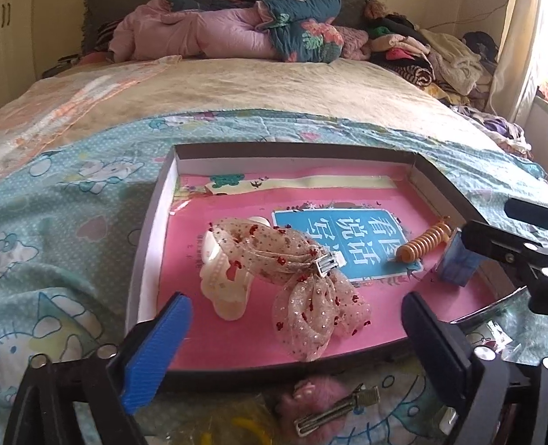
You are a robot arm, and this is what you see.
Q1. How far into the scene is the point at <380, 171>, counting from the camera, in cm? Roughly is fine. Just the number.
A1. 32

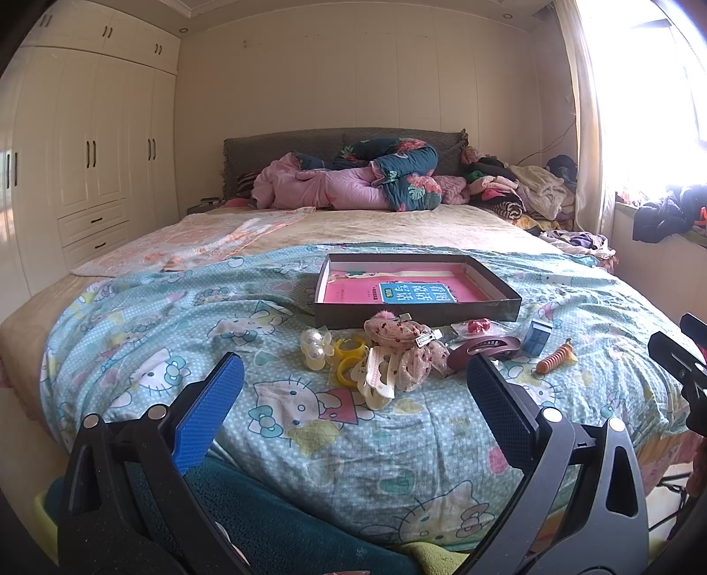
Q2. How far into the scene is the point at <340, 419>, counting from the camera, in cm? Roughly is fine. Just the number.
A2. 23

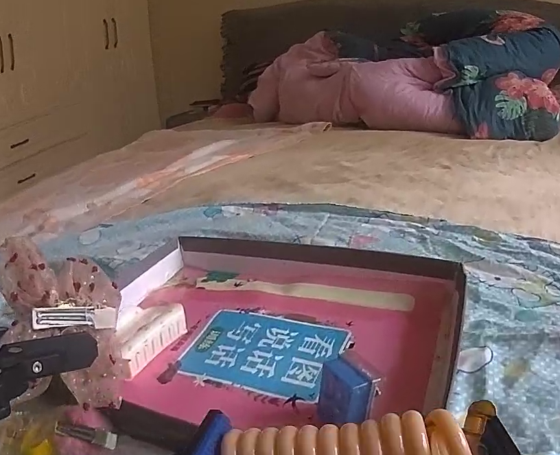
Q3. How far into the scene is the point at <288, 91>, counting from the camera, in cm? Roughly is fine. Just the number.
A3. 154

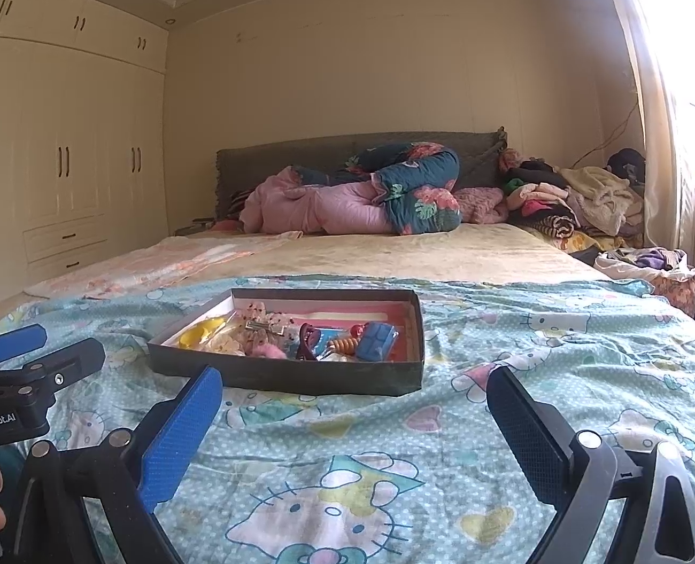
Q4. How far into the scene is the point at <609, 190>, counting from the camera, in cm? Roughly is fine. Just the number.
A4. 131

